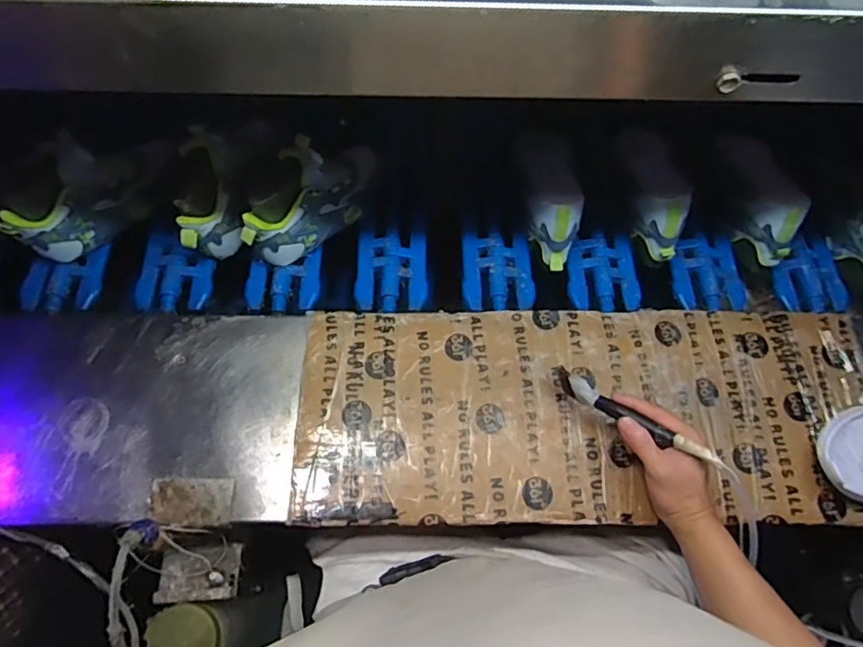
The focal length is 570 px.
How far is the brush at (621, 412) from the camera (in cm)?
58.7
